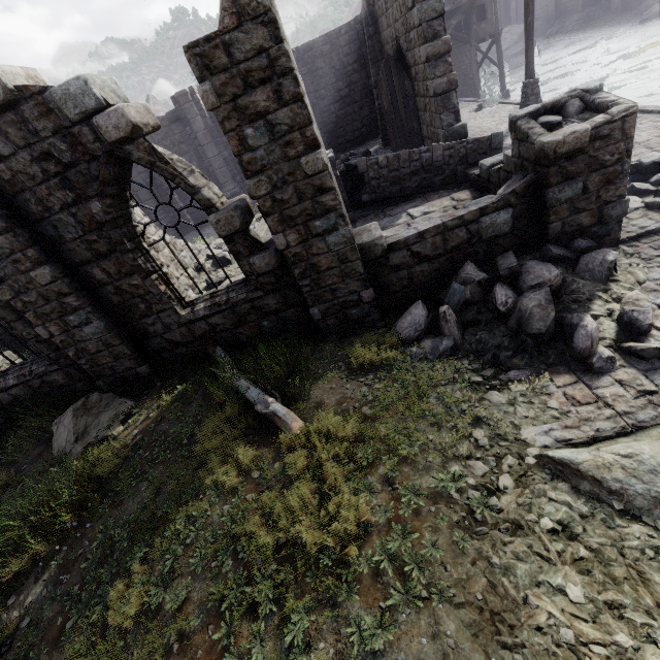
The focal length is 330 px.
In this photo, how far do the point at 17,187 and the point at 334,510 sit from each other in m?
7.16

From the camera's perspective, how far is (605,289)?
531 cm

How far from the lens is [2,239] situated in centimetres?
571

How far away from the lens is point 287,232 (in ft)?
19.3

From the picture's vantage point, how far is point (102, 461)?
19.4ft

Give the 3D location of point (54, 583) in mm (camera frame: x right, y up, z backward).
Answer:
(-3866, -3548, -4625)

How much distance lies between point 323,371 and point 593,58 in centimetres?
4076

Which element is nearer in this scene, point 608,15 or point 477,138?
point 477,138

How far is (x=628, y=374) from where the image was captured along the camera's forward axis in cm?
442

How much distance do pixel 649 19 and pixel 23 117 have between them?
47.3 m

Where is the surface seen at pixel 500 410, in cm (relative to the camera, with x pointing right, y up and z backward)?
(236, -112, -456)

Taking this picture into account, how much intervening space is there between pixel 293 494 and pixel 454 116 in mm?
12293

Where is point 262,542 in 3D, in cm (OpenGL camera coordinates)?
(-77, -242, -375)

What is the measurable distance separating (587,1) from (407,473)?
57621mm

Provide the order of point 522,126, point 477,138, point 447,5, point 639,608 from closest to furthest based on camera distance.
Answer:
point 639,608
point 522,126
point 477,138
point 447,5

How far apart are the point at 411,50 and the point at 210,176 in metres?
12.0

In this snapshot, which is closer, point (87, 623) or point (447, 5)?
point (87, 623)

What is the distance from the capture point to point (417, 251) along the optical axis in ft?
21.4

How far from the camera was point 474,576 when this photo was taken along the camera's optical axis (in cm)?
314

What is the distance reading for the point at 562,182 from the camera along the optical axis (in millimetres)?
5586

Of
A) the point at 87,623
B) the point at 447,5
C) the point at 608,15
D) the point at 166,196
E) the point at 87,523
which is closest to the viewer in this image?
the point at 87,623

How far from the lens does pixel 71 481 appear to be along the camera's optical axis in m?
5.29

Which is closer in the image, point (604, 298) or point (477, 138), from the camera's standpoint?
point (604, 298)
